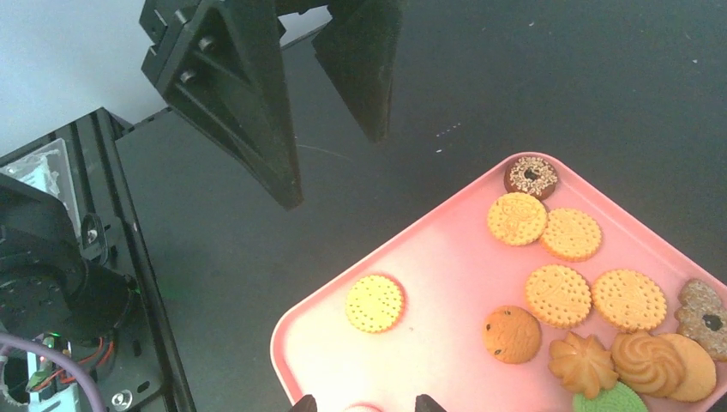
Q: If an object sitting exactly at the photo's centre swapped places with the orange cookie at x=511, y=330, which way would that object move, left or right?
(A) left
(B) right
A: B
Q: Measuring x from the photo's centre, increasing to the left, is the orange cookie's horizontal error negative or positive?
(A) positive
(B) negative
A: B
